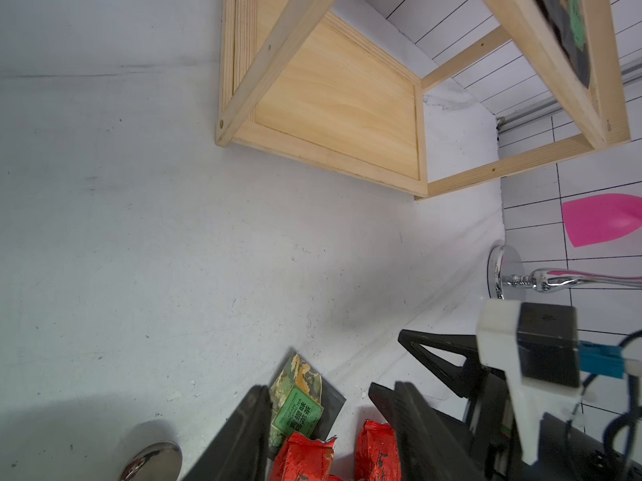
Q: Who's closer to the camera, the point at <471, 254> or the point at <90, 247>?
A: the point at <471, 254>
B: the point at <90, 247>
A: B
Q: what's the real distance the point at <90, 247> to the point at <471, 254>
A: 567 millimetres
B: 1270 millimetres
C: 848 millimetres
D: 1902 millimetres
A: A
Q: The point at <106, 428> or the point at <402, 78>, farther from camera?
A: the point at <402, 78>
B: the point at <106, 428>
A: A
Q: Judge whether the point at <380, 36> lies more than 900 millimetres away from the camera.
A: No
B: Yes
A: A
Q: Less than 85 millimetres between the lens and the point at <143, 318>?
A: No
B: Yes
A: A
